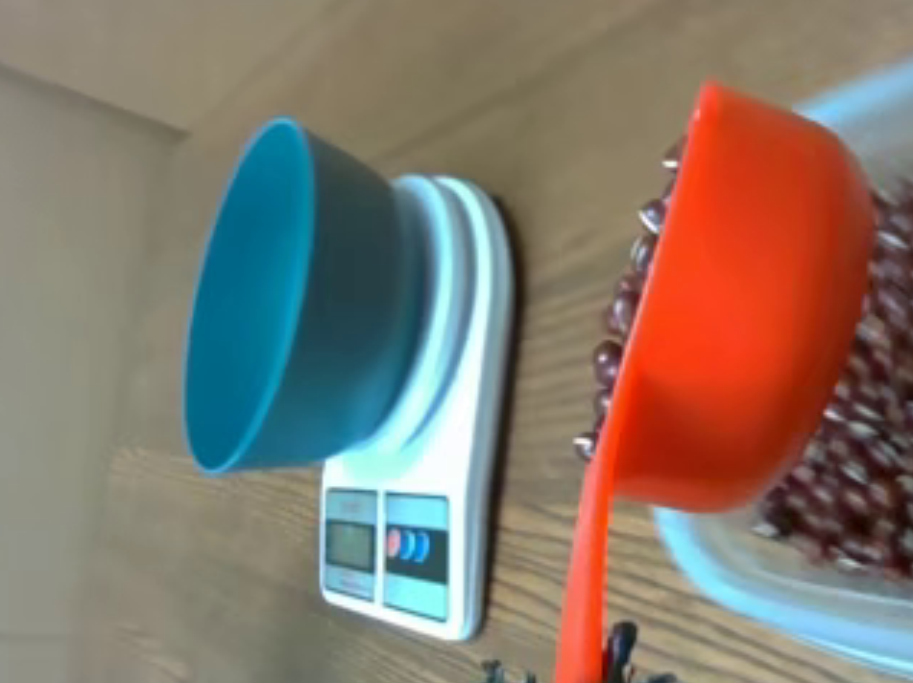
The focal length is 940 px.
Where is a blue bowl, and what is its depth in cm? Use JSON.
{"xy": [309, 280], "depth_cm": 36.5}
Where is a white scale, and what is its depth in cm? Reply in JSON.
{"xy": [407, 488], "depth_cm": 44.1}
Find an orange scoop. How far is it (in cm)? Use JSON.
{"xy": [753, 306], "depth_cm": 12.9}
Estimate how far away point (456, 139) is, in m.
0.521
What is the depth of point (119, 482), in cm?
103.6
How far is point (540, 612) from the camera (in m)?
0.378
